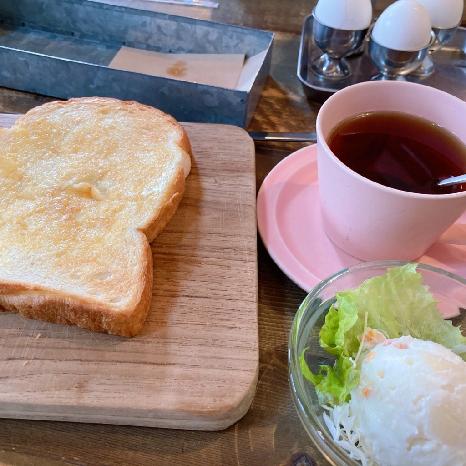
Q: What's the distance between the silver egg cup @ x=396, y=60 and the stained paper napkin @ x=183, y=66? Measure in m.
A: 0.177
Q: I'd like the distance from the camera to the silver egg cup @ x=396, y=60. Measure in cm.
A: 51.4
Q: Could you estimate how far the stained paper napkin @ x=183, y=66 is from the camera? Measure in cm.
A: 54.6
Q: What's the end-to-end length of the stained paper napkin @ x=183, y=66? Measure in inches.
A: 4.3
